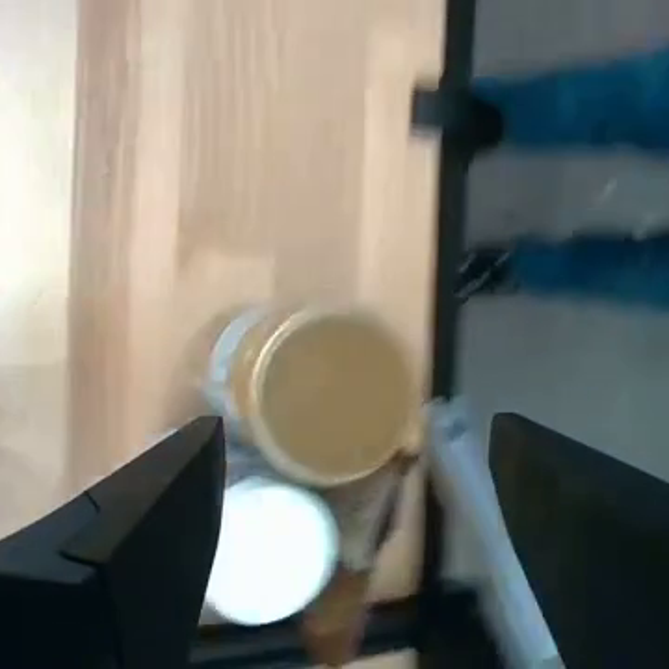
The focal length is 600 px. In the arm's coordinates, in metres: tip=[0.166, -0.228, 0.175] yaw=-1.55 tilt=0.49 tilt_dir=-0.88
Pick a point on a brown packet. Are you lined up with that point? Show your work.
Brown packet: at (361, 502)
Going straight down, the gripper lands at: (165, 363)
Offset right in the picture ≈ 0.043 m
Offset up in the picture ≈ -0.038 m
Picture right, in the arm's axes = (cos(yaw), sin(yaw)) = (cos(-1.55), sin(-1.55)) = (0.021, -1.000)
Picture up, in the arm's axes = (-sin(yaw), cos(yaw)) = (1.000, 0.021)
Move = offset right × picture right + offset up × picture up = 0.043 × (0.021, -1.000) + (-0.038) × (1.000, 0.021) = (-0.037, -0.044) m
Goal = tip + move = (0.166, -0.228) + (-0.037, -0.044) = (0.129, -0.272) m
Distance to move = √((-0.037)² + (-0.044)²) = 0.057 m
Lined up (within 0.02 m)? 0.057 ≥ 0.02, so no
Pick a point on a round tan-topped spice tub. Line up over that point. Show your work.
Round tan-topped spice tub: at (313, 389)
Going straight down, the gripper lands at: (165, 363)
Offset right in the picture ≈ 0.025 m
Offset up in the picture ≈ 0.000 m
Picture right, in the arm's axes = (cos(yaw), sin(yaw)) = (cos(-1.55), sin(-1.55)) = (0.021, -1.000)
Picture up, in the arm's axes = (-sin(yaw), cos(yaw)) = (1.000, 0.021)
Move = offset right × picture right + offset up × picture up = 0.025 × (0.021, -1.000) + 0.000 × (1.000, 0.021) = (0.001, -0.025) m
Goal = tip + move = (0.166, -0.228) + (0.001, -0.025) = (0.167, -0.253) m
Distance to move = √(0.001² + (-0.025)²) = 0.025 m
Lined up before the move (within 0.02 m)? 0.025 ≥ 0.02, so no
